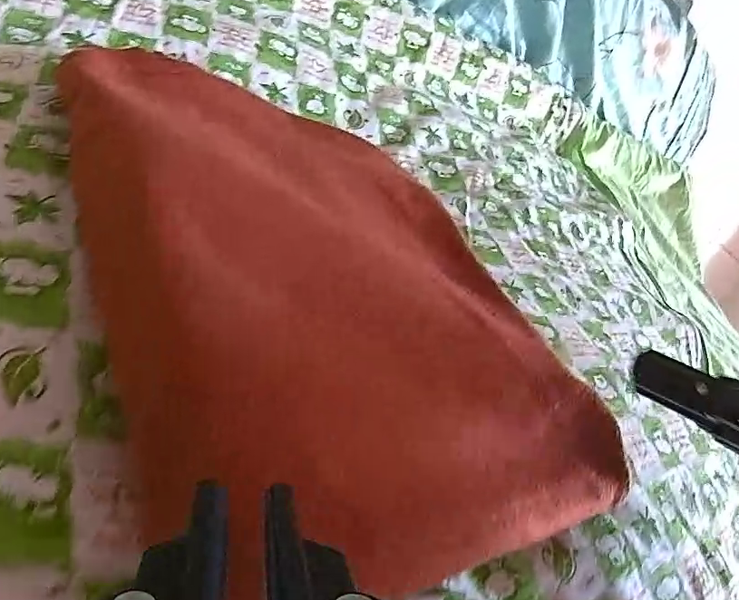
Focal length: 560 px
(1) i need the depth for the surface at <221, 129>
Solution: 11.1 inches
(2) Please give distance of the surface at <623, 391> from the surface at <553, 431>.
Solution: 6.3 inches
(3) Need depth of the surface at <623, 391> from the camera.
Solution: 15.1 inches
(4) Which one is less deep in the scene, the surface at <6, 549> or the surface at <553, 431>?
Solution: the surface at <6, 549>
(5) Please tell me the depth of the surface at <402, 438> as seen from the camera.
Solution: 7.8 inches
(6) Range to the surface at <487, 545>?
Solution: 7.9 inches
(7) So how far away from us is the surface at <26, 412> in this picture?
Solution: 6.3 inches
